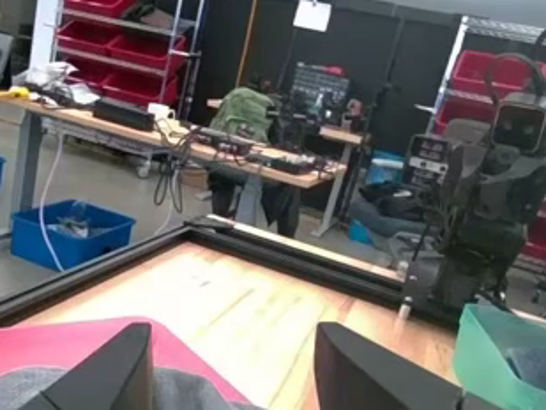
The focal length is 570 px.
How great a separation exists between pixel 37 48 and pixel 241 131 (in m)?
2.186

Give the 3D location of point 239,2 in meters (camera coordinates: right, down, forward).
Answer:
(-0.270, -1.505, 4.420)

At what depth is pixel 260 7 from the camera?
4.447 metres

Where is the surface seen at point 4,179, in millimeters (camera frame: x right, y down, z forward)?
(-1699, -169, 3438)

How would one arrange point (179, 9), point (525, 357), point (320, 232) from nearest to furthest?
point (525, 357) → point (320, 232) → point (179, 9)

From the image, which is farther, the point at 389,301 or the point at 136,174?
the point at 136,174

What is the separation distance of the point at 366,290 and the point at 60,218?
2.387m

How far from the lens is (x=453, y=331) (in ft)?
2.424

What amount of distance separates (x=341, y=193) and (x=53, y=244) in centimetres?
200.0

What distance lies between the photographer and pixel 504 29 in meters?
4.827

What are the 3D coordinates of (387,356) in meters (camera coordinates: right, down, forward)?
(0.017, 0.023, 0.089)

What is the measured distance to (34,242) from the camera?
8.612ft

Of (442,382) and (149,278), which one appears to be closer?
(442,382)

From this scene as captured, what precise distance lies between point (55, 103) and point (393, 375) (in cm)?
251.0

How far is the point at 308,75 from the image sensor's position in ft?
13.260

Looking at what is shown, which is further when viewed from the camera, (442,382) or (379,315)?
(379,315)

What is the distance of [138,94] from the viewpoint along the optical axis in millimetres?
4183

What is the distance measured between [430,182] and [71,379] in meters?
0.621

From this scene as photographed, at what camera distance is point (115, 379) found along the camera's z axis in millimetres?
76

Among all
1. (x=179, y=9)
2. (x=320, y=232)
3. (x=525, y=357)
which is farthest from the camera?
(x=179, y=9)

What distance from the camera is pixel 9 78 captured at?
2.506 m

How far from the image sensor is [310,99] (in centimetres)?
379.3

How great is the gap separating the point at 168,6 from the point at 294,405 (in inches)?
168.13
